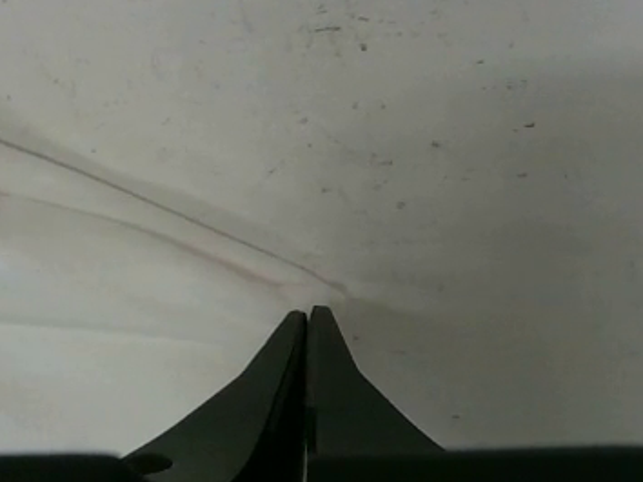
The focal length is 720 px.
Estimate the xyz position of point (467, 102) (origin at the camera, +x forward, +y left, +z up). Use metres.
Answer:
(0.133, -0.027, 0.026)

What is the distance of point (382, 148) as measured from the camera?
14.5 cm

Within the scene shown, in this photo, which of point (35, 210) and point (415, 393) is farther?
point (35, 210)

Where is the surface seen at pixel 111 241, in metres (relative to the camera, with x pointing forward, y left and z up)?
(0.186, 0.054, 0.000)

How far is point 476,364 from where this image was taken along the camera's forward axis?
14.5 cm

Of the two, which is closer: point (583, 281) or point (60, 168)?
point (583, 281)

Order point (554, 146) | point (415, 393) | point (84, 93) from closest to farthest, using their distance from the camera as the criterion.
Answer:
point (554, 146)
point (415, 393)
point (84, 93)

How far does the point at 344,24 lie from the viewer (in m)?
0.143

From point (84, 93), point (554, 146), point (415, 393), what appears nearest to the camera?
point (554, 146)

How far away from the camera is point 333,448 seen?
0.080 m

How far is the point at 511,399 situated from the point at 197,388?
0.273 ft

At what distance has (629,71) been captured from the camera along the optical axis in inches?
4.59

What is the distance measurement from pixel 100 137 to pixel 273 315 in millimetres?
69

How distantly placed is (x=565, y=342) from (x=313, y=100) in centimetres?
7.0

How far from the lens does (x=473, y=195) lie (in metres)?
0.137

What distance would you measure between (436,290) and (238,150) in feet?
0.184

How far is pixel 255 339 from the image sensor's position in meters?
0.171

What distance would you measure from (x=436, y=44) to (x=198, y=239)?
0.076m

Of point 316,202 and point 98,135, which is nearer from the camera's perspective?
point 316,202

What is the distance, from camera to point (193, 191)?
17.6cm

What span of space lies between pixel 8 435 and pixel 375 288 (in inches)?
5.88

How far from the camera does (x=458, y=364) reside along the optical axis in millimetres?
147

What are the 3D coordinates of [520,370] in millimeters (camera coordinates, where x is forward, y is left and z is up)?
(140, -39, -25)
